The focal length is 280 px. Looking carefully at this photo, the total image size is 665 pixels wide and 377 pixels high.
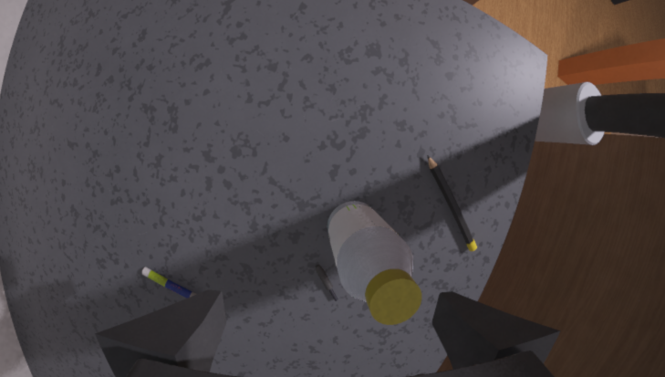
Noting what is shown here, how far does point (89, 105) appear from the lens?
23.2 centimetres

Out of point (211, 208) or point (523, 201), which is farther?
point (523, 201)

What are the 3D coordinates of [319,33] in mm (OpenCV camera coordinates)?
(-11, -152, 250)

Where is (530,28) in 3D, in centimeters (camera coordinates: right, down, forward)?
(113.8, -90.0, 116.6)

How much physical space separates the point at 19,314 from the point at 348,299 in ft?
2.029

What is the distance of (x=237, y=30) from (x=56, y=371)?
69.3cm

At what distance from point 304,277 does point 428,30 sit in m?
0.295

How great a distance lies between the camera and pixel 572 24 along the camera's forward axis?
46.59 inches

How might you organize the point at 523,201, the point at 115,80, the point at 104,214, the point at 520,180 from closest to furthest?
1. the point at 115,80
2. the point at 104,214
3. the point at 520,180
4. the point at 523,201

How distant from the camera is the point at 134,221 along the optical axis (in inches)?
10.24

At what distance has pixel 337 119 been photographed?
266 millimetres

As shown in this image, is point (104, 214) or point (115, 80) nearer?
point (115, 80)

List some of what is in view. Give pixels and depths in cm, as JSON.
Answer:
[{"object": "pen", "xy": [167, 283], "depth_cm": 26.6}, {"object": "pencil", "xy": [451, 204], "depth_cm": 28.2}, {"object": "bottle", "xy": [373, 263], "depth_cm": 16.3}, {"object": "plug", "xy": [326, 280], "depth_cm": 28.3}]

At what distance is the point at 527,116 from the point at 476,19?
0.428 ft

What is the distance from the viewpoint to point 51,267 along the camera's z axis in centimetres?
25.5

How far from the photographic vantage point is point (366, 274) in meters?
0.161

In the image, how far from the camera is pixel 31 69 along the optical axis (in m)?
0.206

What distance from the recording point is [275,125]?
0.261 metres
